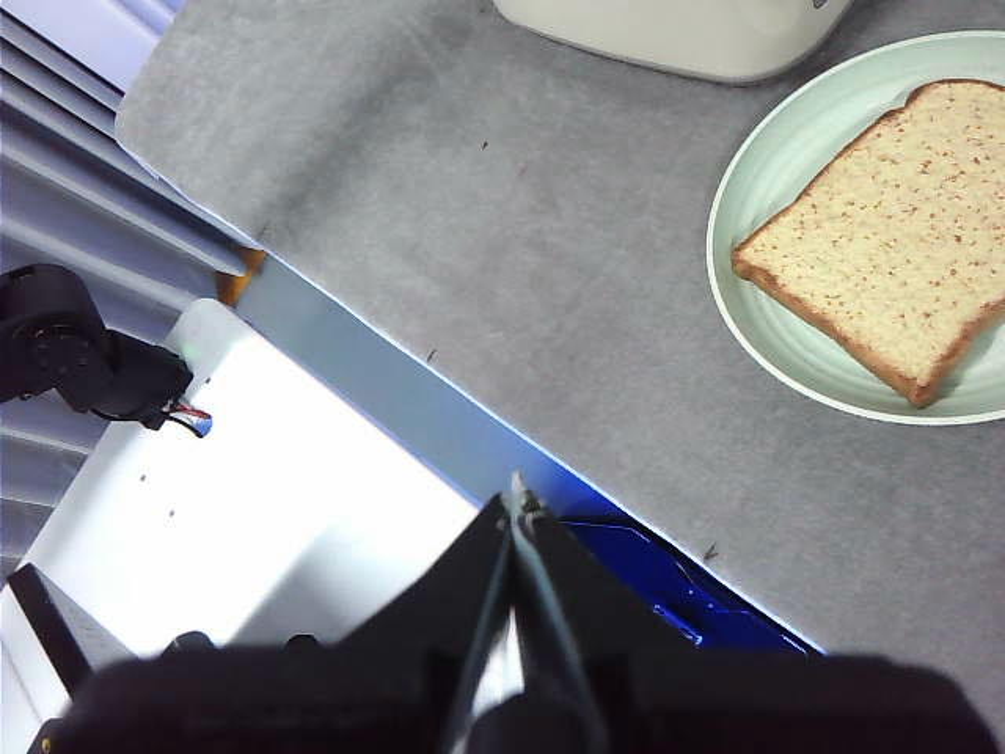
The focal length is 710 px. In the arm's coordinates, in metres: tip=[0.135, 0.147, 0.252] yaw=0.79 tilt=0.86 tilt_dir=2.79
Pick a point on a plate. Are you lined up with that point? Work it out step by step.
Plate: pixel (785, 143)
Going straight down, the gripper lands at: (731, 611)
Error right in the image: about 0.058 m
Error up in the image: about 0.233 m
Image right, in the arm's axes = (cos(yaw), sin(yaw)) = (cos(0.79), sin(0.79)) = (0.704, 0.710)
Image up, in the arm's axes = (-sin(yaw), cos(yaw)) = (-0.710, 0.704)
Move = error right * image right + error up * image up = 0.058 * (0.704, 0.710) + 0.233 * (-0.710, 0.704) = (-0.125, 0.205) m
New position = tip + move = (0.135, 0.147) + (-0.125, 0.205) = (0.010, 0.352) m
Distance to move = sqrt((-0.125)^2 + 0.205^2) = 0.240 m
Lined up (within 0.02 m)? 0.240 >= 0.02, so no
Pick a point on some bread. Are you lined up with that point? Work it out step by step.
Bread: pixel (894, 222)
Going straight down, the gripper lands at: (731, 611)
Error right in the image: about 0.098 m
Error up in the image: about 0.170 m
Image right, in the arm's axes = (cos(yaw), sin(yaw)) = (cos(0.79), sin(0.79)) = (0.704, 0.710)
Image up, in the arm's axes = (-sin(yaw), cos(yaw)) = (-0.710, 0.704)
Move = error right * image right + error up * image up = 0.098 * (0.704, 0.710) + 0.170 * (-0.710, 0.704) = (-0.052, 0.189) m
New position = tip + move = (0.135, 0.147) + (-0.052, 0.189) = (0.083, 0.336) m
Distance to move = sqrt((-0.052)^2 + 0.189^2) = 0.196 m
Lined up (within 0.02 m)? 0.196 >= 0.02, so no
